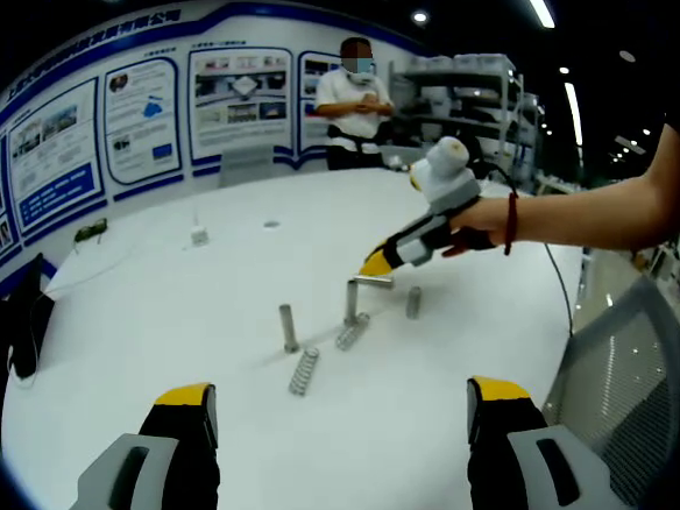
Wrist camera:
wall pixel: (296, 79)
